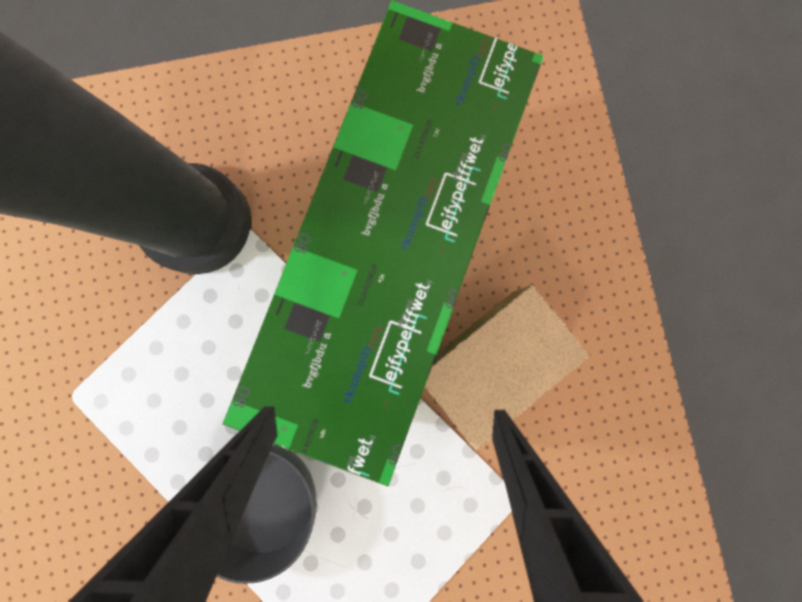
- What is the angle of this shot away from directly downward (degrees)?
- 5°
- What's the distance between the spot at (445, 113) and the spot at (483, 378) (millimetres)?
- 180 mm
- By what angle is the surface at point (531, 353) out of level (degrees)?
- 0°
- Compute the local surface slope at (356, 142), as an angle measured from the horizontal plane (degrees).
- 0°
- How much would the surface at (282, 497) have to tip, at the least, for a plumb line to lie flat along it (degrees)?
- 90°
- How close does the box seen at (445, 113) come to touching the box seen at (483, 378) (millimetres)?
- 5 mm
